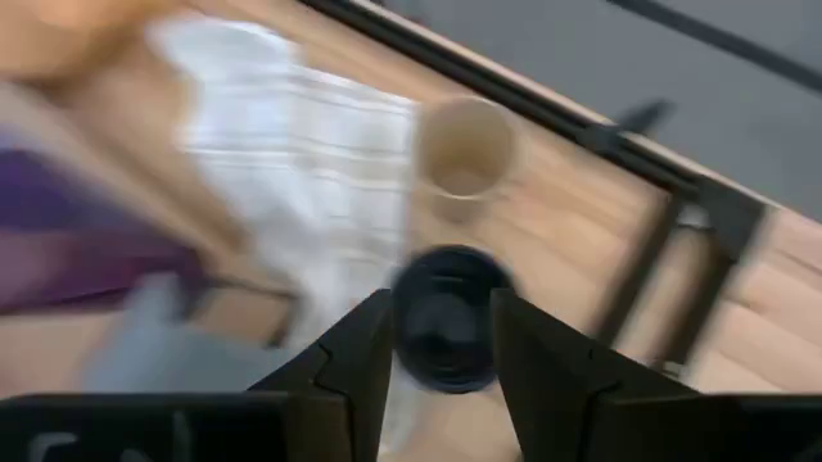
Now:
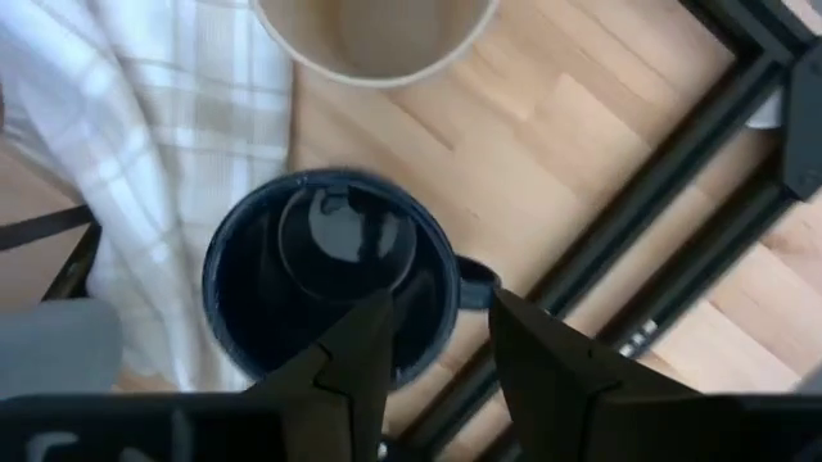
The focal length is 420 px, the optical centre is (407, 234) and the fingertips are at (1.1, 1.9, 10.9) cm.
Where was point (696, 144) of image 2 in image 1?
[658, 239]
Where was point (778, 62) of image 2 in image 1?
[691, 191]
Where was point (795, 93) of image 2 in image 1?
[708, 206]
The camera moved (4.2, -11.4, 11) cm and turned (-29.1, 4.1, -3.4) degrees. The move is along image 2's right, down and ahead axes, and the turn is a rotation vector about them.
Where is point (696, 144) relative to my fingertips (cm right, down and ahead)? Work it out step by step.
Match in image 1: (658, 239)
Lens distortion: small
Corrected for the turn = (658, 239) rotated by (29.1, -4.1, 3.4) degrees = (652, 28)
Shift in y = 28 - 144 = -116 px
Pixels from centre = 28 - 234 = -206 px
Depth = (focal length · move down - pixels from centre · move ahead) / shift = (420 · (-11.4) - (-206) · 11) / (-116) = (-4788 - (-2266)) / (-116) = -2522 / (-116) = 21.7 cm
Right of the camera ≈ 15.1 cm
Down from the camera ≈ -4.7 cm
From the fingertips = (right, down, depth) - fingertips = (15.1, -4.7, 21.7) - (1.1, 1.9, 10.9) = (14.0, -6.6, 10.8) cm
Would closing now pinch that exact spot? no
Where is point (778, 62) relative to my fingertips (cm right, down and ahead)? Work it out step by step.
Match in image 1: (691, 191)
Lens distortion: small
Corrected for the turn = (691, 191) rotated by (29.1, -4.1, 3.4) degrees = (707, -29)
Shift in y = -29 - 62 = -91 px
Pixels from centre = -29 - 234 = -263 px
Depth = (focal length · move down - pixels from centre · move ahead) / shift = (420 · (-11.4) - (-263) · 11) / (-91) = (-4788 - (-2893)) / (-91) = -1895 / (-91) = 20.8 cm
Right of the camera ≈ 18.6 cm
Down from the camera ≈ -8.7 cm
From the fingertips = (right, down, depth) - fingertips = (18.6, -8.7, 20.8) - (1.1, 1.9, 10.9) = (17.5, -10.6, 9.9) cm
Would closing now pinch that exact spot? no
